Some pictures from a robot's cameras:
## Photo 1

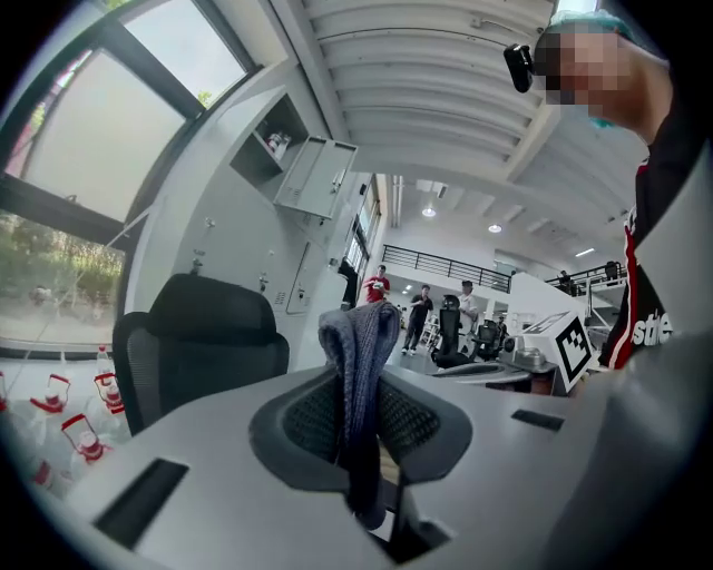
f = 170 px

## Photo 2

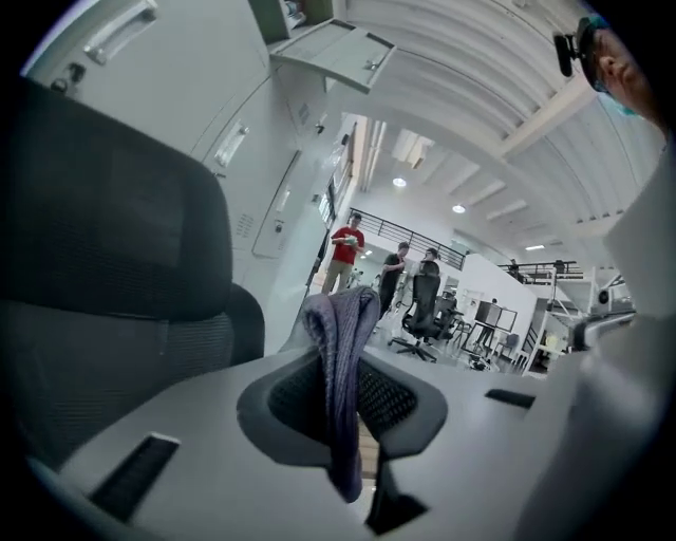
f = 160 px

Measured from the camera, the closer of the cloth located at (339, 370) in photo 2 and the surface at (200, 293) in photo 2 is the cloth located at (339, 370) in photo 2.
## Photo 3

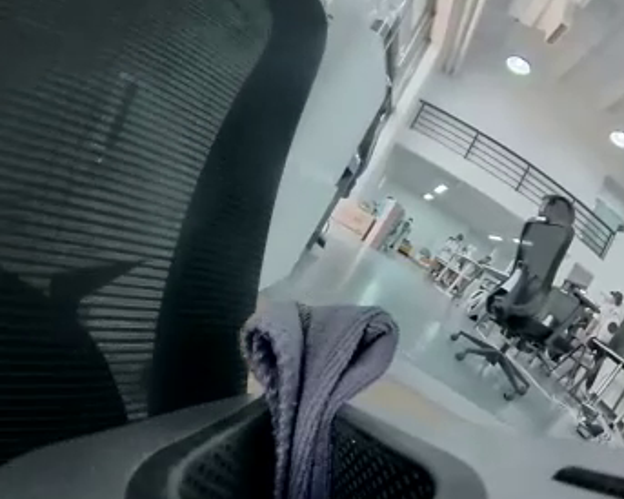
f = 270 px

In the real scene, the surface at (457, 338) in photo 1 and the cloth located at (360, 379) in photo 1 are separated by 2.16 m, point to point.
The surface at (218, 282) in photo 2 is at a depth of 0.13 m.
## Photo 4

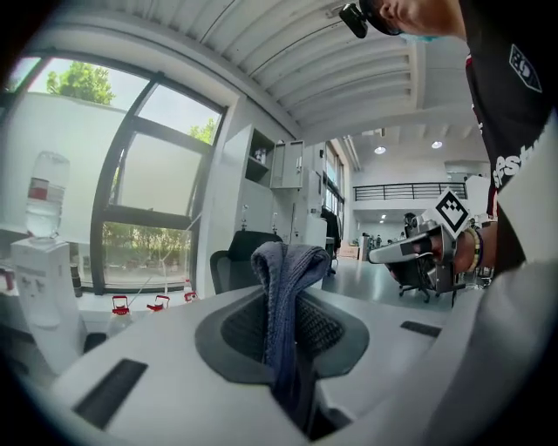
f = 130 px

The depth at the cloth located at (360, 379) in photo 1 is 0.08 m.
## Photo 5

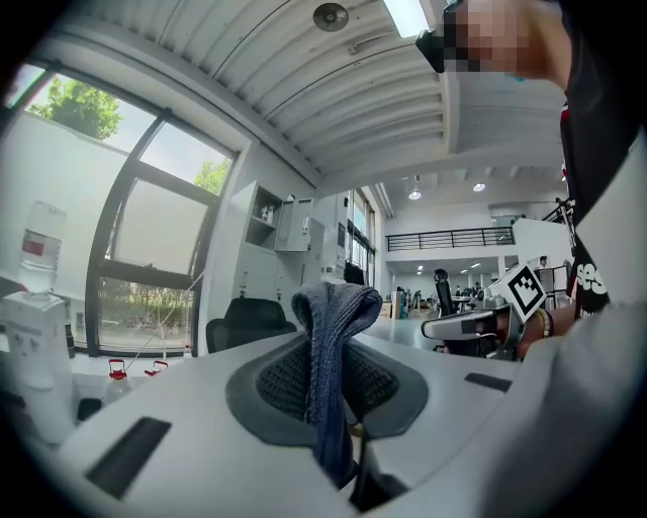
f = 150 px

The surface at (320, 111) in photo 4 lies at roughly 1.74 m from the camera.
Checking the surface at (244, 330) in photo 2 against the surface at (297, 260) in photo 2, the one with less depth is the surface at (244, 330) in photo 2.
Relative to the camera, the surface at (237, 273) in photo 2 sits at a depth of 0.48 m.
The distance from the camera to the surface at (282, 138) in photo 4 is 1.94 m.
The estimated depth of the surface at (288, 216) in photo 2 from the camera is 0.71 m.
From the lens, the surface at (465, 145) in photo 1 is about 1.36 m away.
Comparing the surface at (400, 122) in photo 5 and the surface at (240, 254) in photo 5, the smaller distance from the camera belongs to the surface at (240, 254) in photo 5.
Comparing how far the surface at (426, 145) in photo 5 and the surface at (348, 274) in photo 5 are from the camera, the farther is the surface at (348, 274) in photo 5.
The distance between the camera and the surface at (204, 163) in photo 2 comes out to 0.22 m.
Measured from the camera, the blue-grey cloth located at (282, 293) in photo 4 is 0.09 m away.
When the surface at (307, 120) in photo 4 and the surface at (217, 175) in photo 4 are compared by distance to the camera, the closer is the surface at (217, 175) in photo 4.
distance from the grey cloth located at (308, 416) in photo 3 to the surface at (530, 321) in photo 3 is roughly 1.95 m
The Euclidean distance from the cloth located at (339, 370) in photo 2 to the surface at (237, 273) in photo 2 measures 0.51 m.
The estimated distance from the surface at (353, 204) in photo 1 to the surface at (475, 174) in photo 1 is 1.95 m.
